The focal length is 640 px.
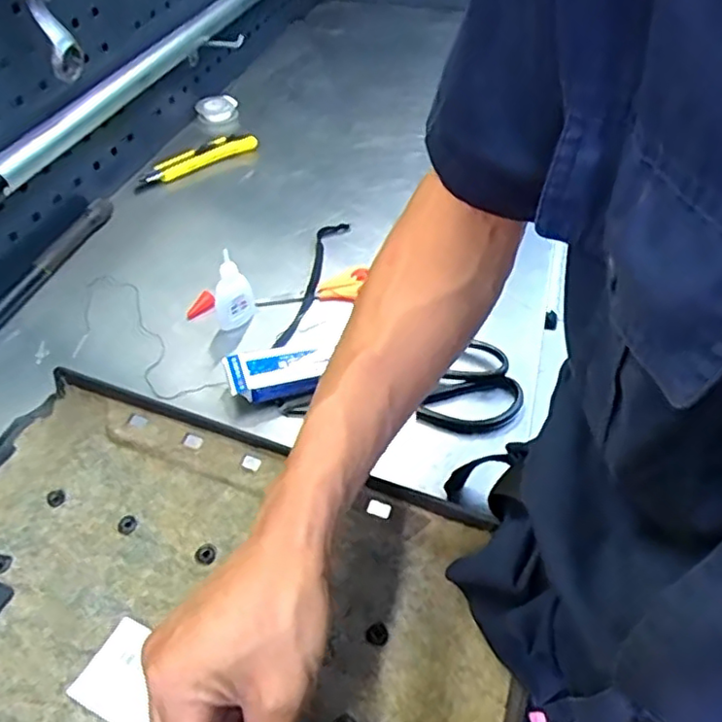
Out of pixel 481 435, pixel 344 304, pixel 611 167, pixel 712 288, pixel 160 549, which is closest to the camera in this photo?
pixel 712 288

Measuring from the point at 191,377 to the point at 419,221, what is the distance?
0.285 metres

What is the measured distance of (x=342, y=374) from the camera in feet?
1.193

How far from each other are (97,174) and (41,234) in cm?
10.1

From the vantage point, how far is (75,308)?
626mm

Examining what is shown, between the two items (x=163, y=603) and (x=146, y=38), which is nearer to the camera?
(x=163, y=603)

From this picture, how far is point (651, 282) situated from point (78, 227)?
638 mm

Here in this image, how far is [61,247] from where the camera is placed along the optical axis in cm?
67.1

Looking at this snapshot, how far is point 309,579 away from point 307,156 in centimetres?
66.7

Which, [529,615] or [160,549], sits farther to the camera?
[160,549]

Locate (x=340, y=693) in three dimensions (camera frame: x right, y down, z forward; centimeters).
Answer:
(-1.2, 18.9, 37.1)

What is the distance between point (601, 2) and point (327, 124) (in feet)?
2.440

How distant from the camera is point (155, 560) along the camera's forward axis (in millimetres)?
423

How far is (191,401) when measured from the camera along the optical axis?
55.4cm

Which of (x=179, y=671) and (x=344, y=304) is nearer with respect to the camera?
(x=179, y=671)

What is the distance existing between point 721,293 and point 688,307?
0.041 ft

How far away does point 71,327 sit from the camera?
0.612m

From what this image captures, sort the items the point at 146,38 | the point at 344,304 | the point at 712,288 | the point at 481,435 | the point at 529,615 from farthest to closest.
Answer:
the point at 146,38 > the point at 344,304 > the point at 481,435 > the point at 529,615 > the point at 712,288

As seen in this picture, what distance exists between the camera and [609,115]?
25.3cm

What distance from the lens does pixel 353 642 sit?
391 mm

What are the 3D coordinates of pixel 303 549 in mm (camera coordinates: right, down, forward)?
(-29, 94, 322)

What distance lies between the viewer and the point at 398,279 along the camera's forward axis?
14.84 inches

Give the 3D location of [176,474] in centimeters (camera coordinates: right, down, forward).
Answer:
(-13.1, 8.0, 45.5)
